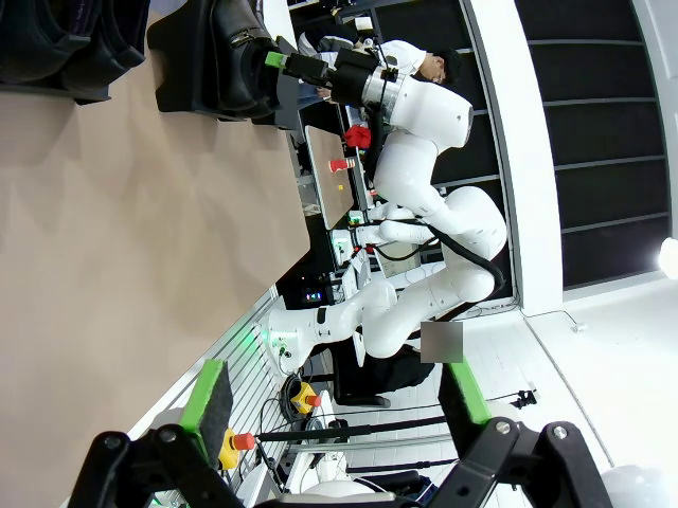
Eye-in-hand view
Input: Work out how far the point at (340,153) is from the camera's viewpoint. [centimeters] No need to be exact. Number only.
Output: 263
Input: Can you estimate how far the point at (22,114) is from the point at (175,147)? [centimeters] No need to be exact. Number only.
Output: 30
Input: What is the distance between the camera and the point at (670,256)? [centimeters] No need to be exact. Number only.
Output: 221
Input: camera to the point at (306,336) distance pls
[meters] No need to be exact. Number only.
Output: 1.12
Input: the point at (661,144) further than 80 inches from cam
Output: yes
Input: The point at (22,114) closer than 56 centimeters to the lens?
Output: yes
